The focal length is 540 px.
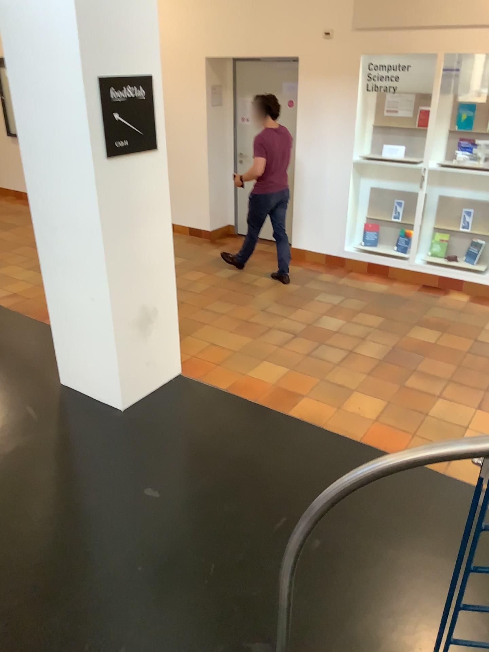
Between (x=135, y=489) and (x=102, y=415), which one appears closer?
(x=135, y=489)

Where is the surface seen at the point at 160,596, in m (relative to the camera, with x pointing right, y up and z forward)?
(-0.35, -1.18, 2.31)

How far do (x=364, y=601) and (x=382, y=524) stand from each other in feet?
1.46

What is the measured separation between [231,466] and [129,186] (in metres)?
1.70

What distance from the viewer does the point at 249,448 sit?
321 cm

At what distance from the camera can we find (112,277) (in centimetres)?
323

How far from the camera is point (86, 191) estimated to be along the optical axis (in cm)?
295

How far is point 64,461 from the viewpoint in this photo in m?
3.09

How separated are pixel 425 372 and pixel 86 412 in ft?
7.86

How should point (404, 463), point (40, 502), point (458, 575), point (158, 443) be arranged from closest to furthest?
point (404, 463) < point (458, 575) < point (40, 502) < point (158, 443)

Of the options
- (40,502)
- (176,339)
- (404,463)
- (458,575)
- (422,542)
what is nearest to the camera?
(404,463)

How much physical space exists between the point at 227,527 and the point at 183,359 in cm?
171

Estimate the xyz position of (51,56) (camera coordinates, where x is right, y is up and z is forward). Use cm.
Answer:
(-99, 135, 279)

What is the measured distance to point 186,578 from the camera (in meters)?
2.39

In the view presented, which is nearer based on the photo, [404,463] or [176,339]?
[404,463]

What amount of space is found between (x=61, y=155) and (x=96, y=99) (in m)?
0.39

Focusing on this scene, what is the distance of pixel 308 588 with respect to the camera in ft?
7.63

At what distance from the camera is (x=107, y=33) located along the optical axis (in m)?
2.75

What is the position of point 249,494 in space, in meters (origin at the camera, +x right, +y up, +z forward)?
(0.03, -0.93, 2.88)

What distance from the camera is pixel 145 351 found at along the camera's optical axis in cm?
359

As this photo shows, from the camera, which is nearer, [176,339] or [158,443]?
[158,443]

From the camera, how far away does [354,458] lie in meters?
3.14

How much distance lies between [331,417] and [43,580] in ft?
6.19
